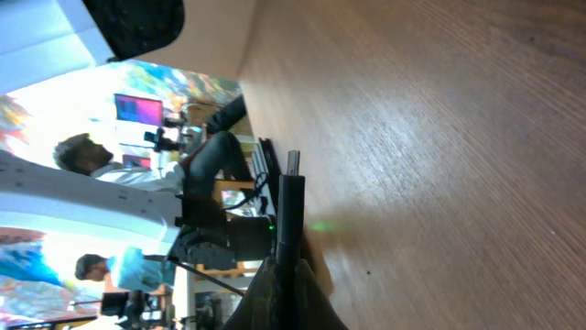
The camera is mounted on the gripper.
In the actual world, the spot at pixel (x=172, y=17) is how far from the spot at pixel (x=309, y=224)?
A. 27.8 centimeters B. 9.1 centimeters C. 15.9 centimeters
A
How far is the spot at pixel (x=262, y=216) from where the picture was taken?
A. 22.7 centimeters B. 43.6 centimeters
B
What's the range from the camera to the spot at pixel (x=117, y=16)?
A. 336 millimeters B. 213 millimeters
B
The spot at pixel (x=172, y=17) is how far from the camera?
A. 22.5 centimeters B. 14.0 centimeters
A
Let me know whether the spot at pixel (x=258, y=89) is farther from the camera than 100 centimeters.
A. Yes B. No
B
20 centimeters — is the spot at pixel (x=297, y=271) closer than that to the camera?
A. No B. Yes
B
